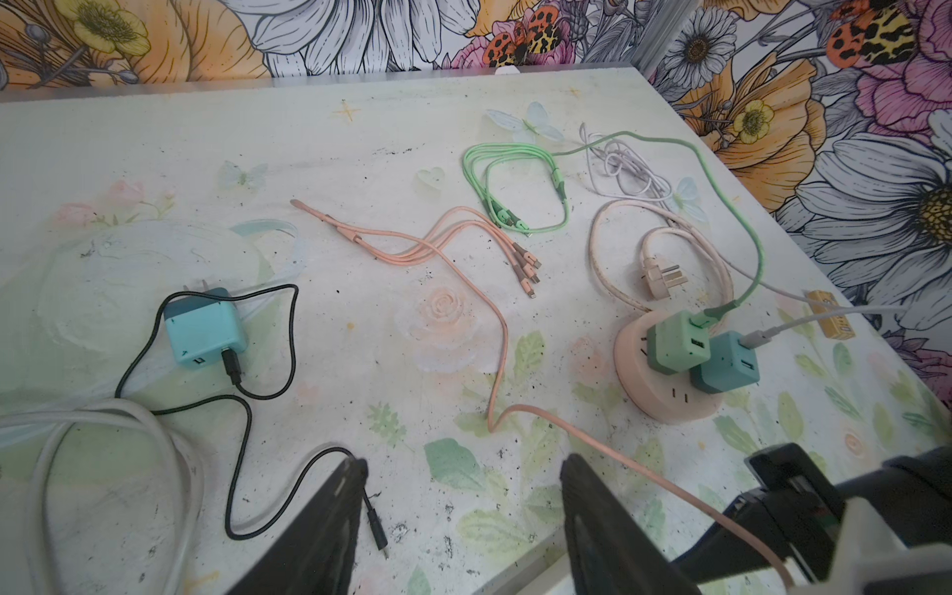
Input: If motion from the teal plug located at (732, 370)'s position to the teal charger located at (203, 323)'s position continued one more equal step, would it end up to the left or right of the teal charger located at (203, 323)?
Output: Left.
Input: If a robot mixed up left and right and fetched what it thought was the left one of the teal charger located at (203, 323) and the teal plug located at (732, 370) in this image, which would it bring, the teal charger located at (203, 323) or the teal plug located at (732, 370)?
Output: The teal plug.
